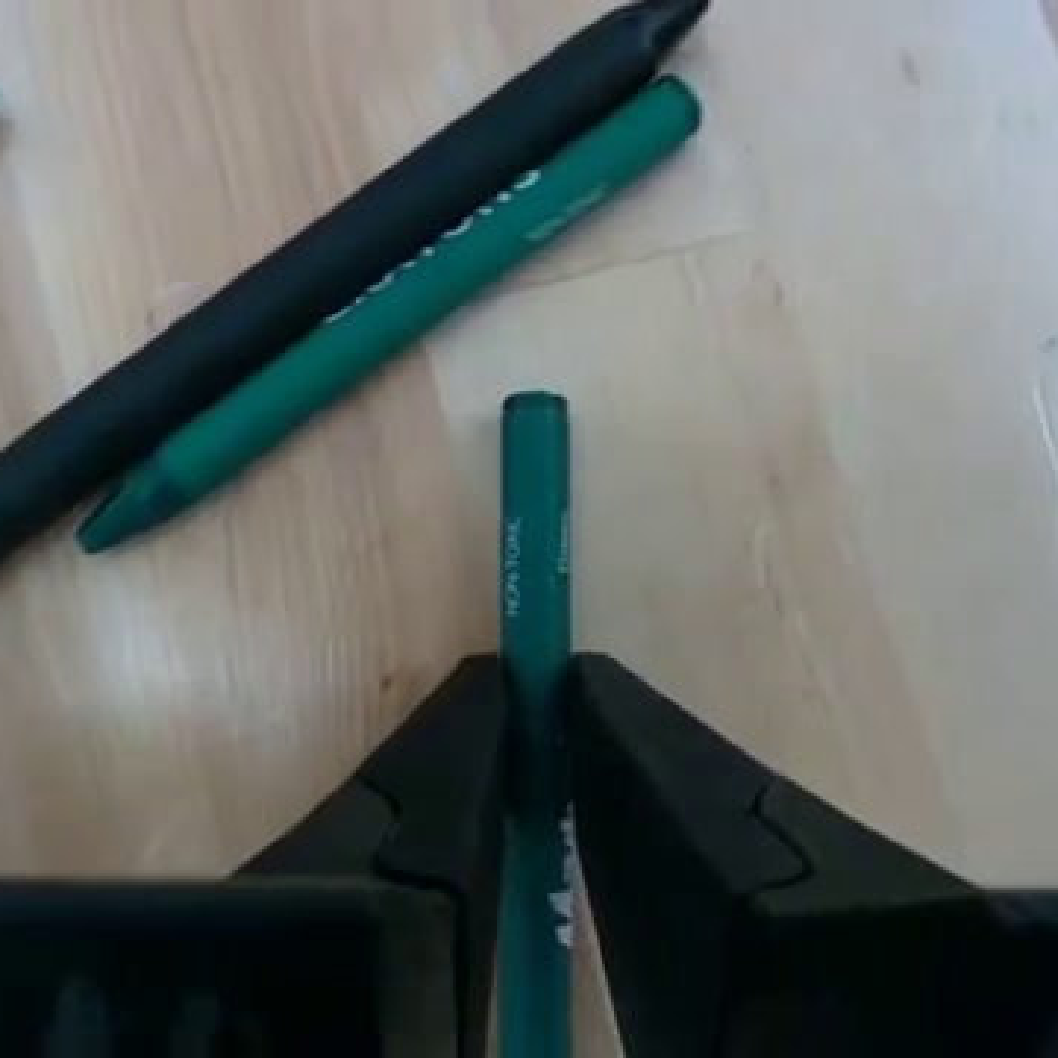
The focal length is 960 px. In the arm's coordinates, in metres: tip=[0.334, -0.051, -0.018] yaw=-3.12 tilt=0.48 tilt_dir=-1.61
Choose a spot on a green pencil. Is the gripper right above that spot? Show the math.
Green pencil: at (530, 556)
Where the gripper would land: (545, 704)
Gap right in the image ≈ -0.003 m
Gap up in the image ≈ 0.015 m
Image right, in the arm's axes = (cos(yaw), sin(yaw)) = (cos(-3.12), sin(-3.12)) = (-1.000, -0.022)
Image up, in the arm's axes = (-sin(yaw), cos(yaw)) = (0.022, -1.000)
Move = gap right * image right + gap up * image up = -0.003 * (-1.000, -0.022) + 0.015 * (0.022, -1.000) = (0.003, -0.015) m
Target = tip + move = (0.334, -0.051) + (0.003, -0.015) = (0.337, -0.066) m
Distance to move = sqrt(0.003^2 + (-0.015)^2) = 0.015 m
Lined up (within 0.02 m)? 0.015 < 0.02, so yes
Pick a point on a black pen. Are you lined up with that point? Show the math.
Black pen: at (183, 368)
Where the gripper would land: (545, 704)
Gap right in the image ≈ -0.038 m
Gap up in the image ≈ 0.034 m
Image right, in the arm's axes = (cos(yaw), sin(yaw)) = (cos(-3.12), sin(-3.12)) = (-1.000, -0.022)
Image up, in the arm's axes = (-sin(yaw), cos(yaw)) = (0.022, -1.000)
Move = gap right * image right + gap up * image up = -0.038 * (-1.000, -0.022) + 0.034 * (0.022, -1.000) = (0.039, -0.033) m
Target = tip + move = (0.334, -0.051) + (0.039, -0.033) = (0.373, -0.084) m
Distance to move = sqrt(0.039^2 + (-0.033)^2) = 0.051 m
Lined up (within 0.02 m)? 0.051 >= 0.02, so no
